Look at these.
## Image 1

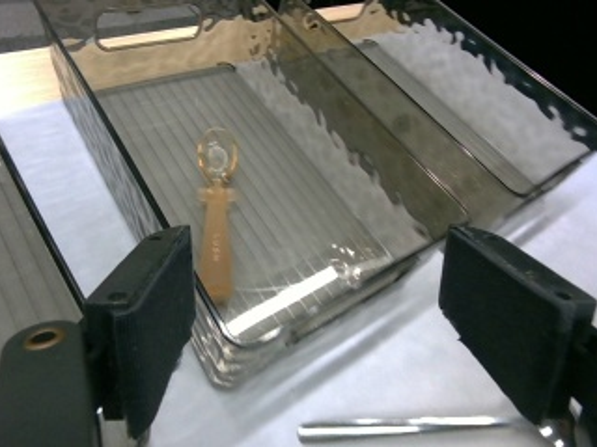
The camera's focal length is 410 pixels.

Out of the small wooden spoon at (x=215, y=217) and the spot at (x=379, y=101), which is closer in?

The small wooden spoon at (x=215, y=217) is nearer.

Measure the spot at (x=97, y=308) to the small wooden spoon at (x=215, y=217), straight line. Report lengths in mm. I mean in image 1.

Around 198 mm, point to point.

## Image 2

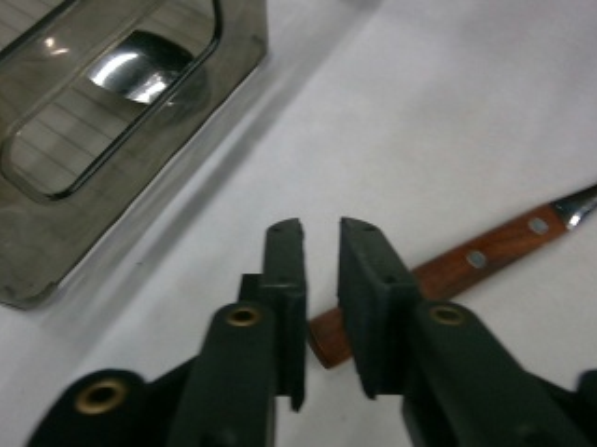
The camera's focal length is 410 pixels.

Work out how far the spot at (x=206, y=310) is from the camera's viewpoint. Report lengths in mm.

139 mm or so.

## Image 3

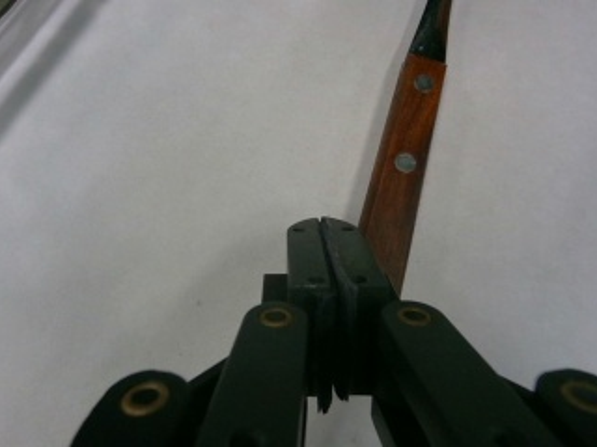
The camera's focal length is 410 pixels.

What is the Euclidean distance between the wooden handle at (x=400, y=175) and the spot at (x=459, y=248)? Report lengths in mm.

It comes to 31 mm.

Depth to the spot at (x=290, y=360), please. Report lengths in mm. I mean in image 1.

231 mm.

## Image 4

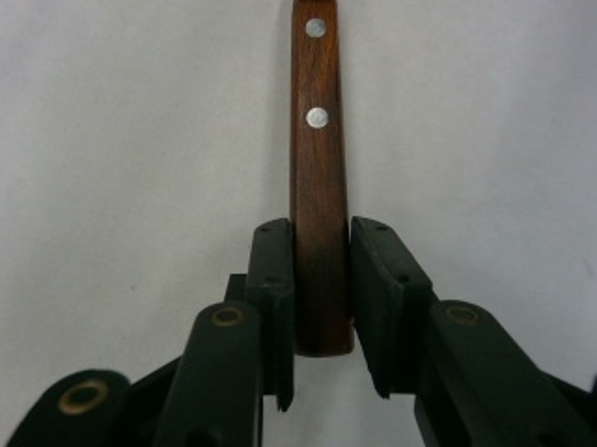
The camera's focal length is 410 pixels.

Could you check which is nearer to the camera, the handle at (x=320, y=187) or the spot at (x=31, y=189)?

It looks like the handle at (x=320, y=187) is nearer.

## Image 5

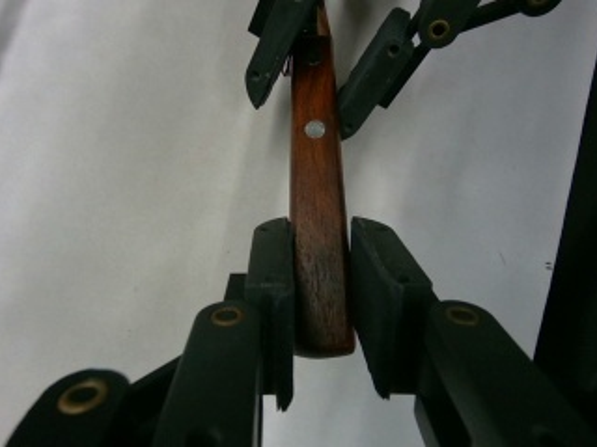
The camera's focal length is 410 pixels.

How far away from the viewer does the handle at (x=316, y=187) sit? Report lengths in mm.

96 mm from the camera.

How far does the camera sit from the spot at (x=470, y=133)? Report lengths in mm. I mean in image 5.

The spot at (x=470, y=133) sits about 155 mm away.

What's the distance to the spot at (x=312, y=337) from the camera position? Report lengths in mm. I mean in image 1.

Roughly 242 mm.

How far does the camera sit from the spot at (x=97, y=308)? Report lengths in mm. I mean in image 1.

It's 64 mm away.

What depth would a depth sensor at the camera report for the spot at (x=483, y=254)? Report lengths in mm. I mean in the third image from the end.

Depth: 122 mm.

